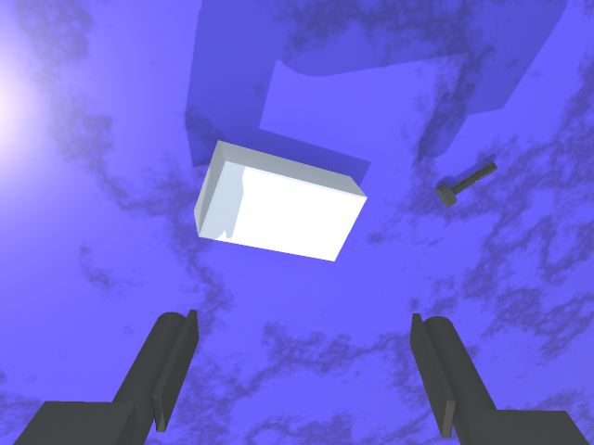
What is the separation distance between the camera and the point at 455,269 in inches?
11.16

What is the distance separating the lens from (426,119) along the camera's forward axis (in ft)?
0.73

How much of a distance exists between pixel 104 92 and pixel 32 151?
3.7 centimetres

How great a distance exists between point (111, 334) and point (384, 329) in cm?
16.0

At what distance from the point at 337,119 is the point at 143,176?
88 millimetres

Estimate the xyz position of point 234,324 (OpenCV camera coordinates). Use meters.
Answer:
(-0.034, 0.056, 0.257)

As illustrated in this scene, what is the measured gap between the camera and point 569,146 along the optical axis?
0.26 m

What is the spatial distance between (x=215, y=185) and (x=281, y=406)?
0.603 ft

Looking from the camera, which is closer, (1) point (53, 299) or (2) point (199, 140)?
(2) point (199, 140)

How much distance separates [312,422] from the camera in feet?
1.07

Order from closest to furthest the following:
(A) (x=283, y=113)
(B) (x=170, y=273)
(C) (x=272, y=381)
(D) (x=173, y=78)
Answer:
(D) (x=173, y=78), (A) (x=283, y=113), (B) (x=170, y=273), (C) (x=272, y=381)

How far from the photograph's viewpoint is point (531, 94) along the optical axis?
23.0 cm

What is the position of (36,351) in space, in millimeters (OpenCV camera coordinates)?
(-128, 64, 230)

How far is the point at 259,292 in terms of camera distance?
0.25m

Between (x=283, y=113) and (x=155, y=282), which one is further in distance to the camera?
(x=155, y=282)

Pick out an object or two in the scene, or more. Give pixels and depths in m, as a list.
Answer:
- bolt (450,192): 0.236 m
- box (276,203): 0.196 m

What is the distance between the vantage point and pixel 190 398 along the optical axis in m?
0.28

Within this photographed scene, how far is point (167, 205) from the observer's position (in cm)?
20.8
